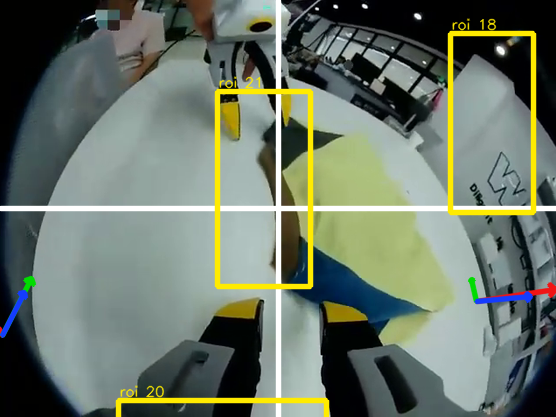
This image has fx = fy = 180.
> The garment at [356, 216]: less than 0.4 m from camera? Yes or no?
Yes.
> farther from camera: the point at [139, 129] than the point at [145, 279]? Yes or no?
Yes.
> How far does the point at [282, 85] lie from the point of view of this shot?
0.201 m.
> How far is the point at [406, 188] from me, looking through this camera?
0.347 m.
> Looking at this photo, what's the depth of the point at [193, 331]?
0.091 m.
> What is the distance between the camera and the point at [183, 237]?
0.126 m.
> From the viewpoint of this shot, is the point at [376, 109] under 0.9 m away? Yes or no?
No.
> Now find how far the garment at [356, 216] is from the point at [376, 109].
2.308 m.
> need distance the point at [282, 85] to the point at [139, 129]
0.191 m.
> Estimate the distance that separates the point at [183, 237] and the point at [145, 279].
0.045 m.
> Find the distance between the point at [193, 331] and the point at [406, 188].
0.448 m.
